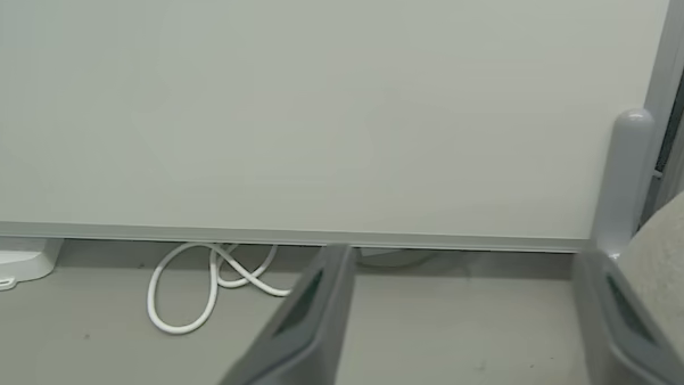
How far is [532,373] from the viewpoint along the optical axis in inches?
21.11

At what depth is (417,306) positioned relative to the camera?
24.99 inches

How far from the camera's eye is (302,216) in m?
0.63

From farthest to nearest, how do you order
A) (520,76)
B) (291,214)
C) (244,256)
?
(244,256), (291,214), (520,76)

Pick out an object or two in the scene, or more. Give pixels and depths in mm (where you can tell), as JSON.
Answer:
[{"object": "white power strip", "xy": [7, 260], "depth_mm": 731}, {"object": "grey partition post", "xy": [631, 170], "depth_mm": 525}, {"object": "white cable", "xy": [199, 285]}]

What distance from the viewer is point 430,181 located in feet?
1.91

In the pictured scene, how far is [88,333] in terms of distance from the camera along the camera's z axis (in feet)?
2.16

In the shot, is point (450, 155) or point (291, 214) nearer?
point (450, 155)

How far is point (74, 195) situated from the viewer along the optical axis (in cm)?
66.9

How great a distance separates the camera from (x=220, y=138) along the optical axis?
59.7 centimetres

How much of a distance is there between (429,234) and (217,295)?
10.18 inches

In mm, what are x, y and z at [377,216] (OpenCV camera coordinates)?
(38, 27, 617)

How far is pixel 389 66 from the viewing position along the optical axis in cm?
52.3

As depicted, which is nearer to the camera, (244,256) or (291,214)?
(291,214)

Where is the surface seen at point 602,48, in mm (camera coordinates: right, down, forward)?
(231, -132, 474)

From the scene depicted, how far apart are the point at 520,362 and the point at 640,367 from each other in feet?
1.73

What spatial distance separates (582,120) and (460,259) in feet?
0.84

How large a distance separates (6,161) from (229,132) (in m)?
0.24
